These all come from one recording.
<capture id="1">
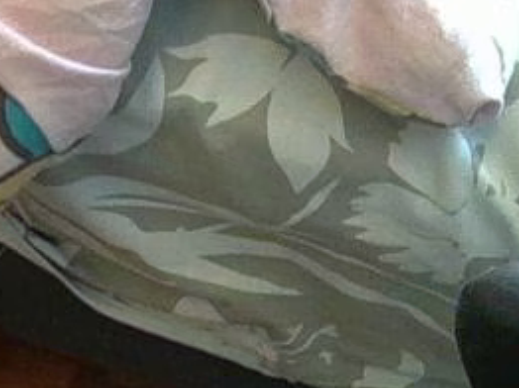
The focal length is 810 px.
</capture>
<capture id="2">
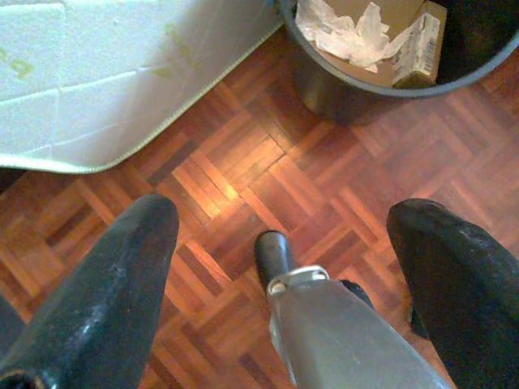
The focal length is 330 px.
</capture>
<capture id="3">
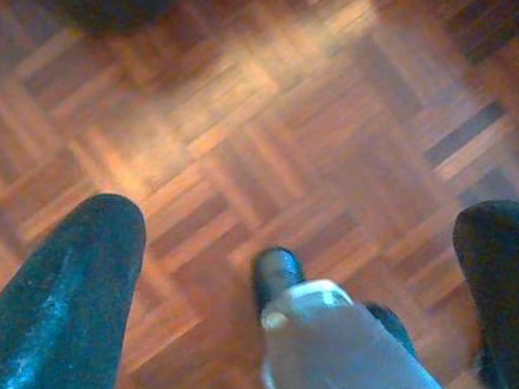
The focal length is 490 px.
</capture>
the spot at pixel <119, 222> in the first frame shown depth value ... 0.362 m.
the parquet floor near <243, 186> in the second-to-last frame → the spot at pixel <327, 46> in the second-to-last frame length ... 0.288 m.
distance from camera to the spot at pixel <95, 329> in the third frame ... 0.073 m.
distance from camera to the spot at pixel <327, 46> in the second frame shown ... 0.490 m.
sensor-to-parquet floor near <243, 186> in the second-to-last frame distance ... 0.641 m.
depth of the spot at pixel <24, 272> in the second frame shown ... 0.630 m.
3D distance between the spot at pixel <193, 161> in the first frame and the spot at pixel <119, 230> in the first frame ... 0.069 m.
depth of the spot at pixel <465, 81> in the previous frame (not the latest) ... 0.363 m.
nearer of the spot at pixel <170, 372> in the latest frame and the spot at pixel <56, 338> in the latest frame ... The spot at pixel <56, 338> in the latest frame.
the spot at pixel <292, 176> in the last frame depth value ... 0.644 m.
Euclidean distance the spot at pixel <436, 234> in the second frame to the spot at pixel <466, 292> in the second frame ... 0.016 m.
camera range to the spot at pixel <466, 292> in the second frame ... 0.067 m.
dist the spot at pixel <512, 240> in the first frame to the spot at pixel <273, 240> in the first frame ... 0.098 m.
